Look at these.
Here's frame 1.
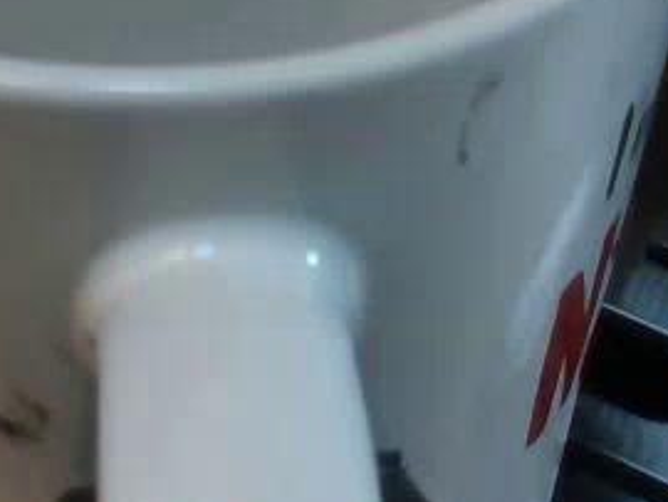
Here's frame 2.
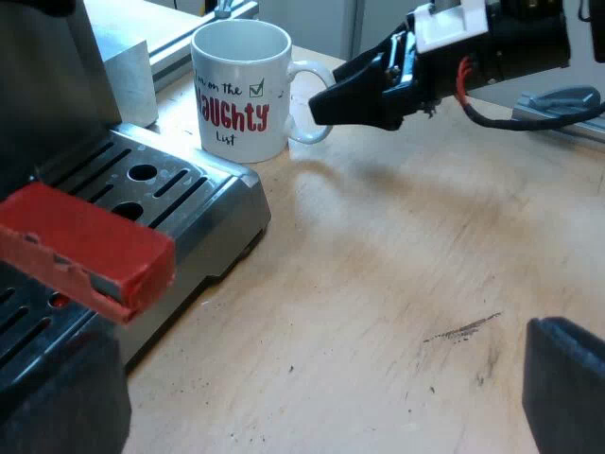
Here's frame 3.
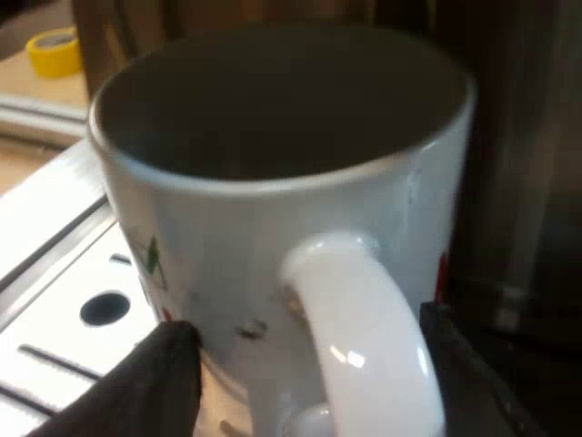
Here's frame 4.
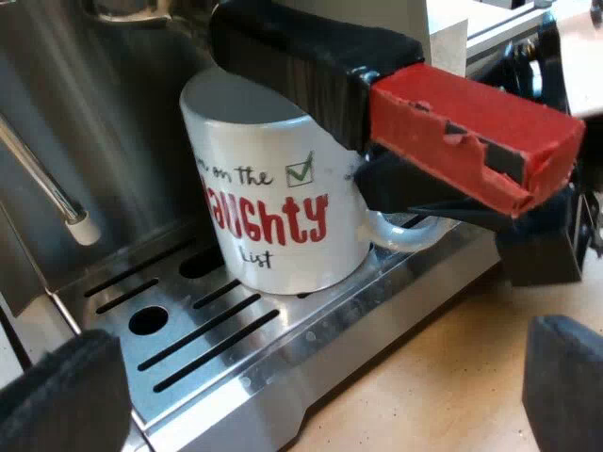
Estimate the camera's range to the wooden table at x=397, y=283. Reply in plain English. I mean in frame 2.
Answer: The range from the camera to the wooden table at x=397, y=283 is 407 mm.
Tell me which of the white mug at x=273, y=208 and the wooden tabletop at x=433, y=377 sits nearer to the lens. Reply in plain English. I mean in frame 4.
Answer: The white mug at x=273, y=208 and the wooden tabletop at x=433, y=377 differ in depth, and the closer of them is the white mug.
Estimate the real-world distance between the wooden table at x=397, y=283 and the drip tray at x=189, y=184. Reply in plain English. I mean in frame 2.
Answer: The 3D distance between the wooden table at x=397, y=283 and the drip tray at x=189, y=184 comes to 159 mm.
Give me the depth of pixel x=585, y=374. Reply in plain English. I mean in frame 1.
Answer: From where the picture was taken, pixel x=585, y=374 is about 265 mm away.
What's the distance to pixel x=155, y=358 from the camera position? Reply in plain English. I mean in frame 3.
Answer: The camera's distance to pixel x=155, y=358 comes out to 98 mm.
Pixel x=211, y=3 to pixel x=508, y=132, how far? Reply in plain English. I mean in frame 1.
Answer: The estimated distance from pixel x=508, y=132 to pixel x=211, y=3 is 75 mm.
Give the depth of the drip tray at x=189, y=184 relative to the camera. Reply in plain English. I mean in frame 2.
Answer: Along the camera's viewing axis, the drip tray at x=189, y=184 is 383 mm out.
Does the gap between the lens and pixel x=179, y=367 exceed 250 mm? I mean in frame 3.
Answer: no
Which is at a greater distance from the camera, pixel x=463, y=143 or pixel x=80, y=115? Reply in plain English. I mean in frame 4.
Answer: When pixel x=463, y=143 and pixel x=80, y=115 are compared by camera distance, the farther is pixel x=80, y=115.
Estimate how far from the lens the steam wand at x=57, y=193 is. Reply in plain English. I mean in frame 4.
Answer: Looking through the camera, the steam wand at x=57, y=193 is about 276 mm away.
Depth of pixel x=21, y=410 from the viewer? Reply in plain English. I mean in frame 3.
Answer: The range from the camera to pixel x=21, y=410 is 182 mm.
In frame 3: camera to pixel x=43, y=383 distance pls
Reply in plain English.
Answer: The range from the camera to pixel x=43, y=383 is 189 mm.
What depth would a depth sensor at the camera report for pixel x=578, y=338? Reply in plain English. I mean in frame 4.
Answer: The distance between the lens and pixel x=578, y=338 is 101 mm.
